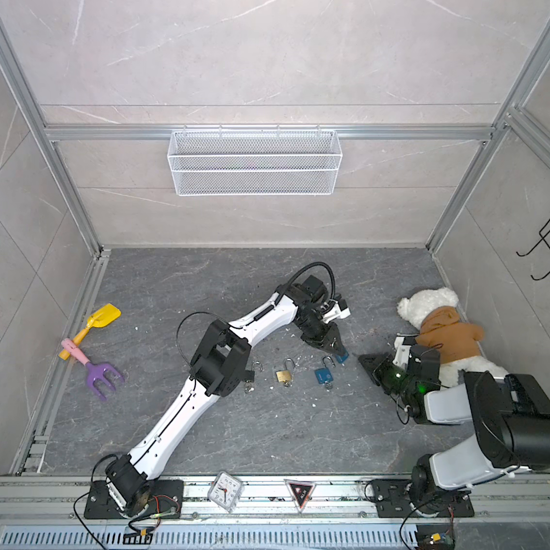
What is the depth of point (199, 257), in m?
1.206
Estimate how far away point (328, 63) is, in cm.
82.0
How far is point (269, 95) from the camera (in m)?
0.879
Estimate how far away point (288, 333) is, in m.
1.017
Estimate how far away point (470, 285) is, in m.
1.094
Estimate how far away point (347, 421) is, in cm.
86.1
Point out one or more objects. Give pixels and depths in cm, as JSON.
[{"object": "white wire mesh basket", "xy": [195, 168], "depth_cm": 95.5}, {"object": "small white clock", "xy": [224, 491], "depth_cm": 74.5}, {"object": "red triangle warning sign", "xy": [301, 492], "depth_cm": 75.3}, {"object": "yellow toy shovel", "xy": [109, 314], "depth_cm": 106.0}]
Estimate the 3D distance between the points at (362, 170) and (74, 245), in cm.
93.0
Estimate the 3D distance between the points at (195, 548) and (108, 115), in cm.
101.0
